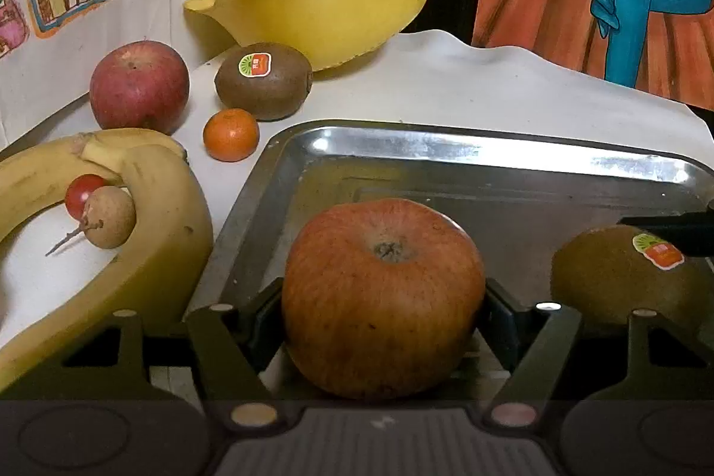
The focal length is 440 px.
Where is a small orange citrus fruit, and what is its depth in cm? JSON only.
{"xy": [231, 135], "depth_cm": 24.3}
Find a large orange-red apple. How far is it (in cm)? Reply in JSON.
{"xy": [384, 297], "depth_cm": 11.0}
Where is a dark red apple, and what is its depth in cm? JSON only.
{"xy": [139, 85], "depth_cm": 23.0}
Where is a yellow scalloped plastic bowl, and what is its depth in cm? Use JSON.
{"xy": [345, 4], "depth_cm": 28.5}
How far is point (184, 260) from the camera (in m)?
0.157
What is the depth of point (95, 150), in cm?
19.8
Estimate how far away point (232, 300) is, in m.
0.158
